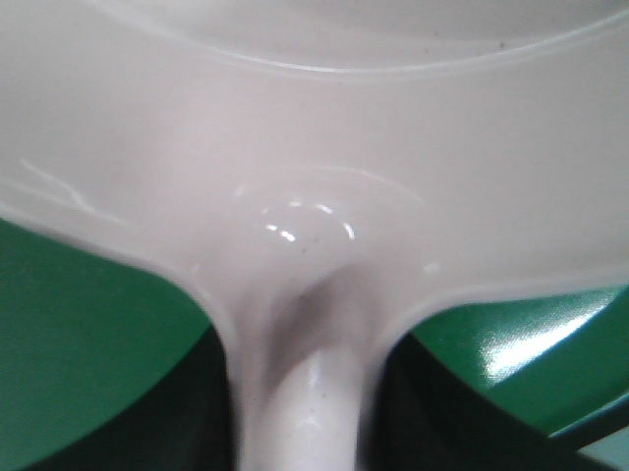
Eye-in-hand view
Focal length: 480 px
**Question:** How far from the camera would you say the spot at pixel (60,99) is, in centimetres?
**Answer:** 11.0

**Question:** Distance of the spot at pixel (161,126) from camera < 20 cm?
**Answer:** yes

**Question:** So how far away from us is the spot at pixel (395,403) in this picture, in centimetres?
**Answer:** 7.9

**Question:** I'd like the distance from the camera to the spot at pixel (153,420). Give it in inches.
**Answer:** 2.7

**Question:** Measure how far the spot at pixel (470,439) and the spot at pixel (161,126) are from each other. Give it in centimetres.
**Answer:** 9.0

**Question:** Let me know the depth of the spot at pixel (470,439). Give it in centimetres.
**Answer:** 6.2

